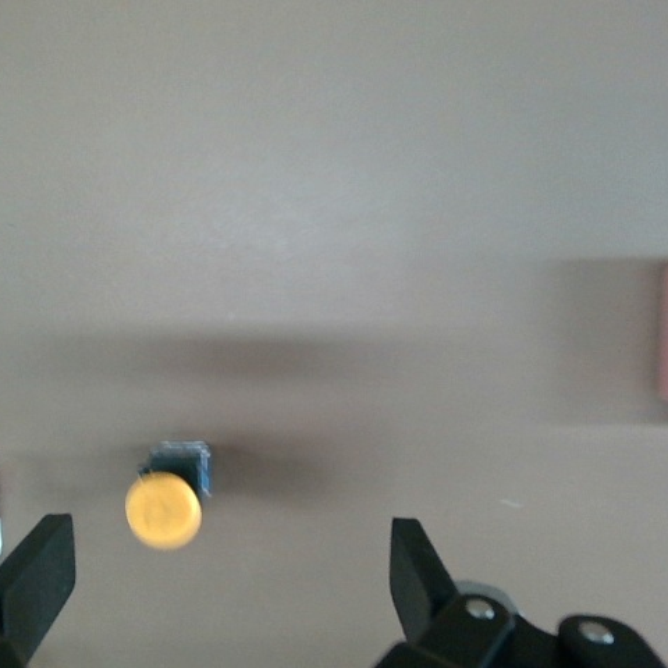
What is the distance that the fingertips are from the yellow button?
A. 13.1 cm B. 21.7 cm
A. 13.1 cm

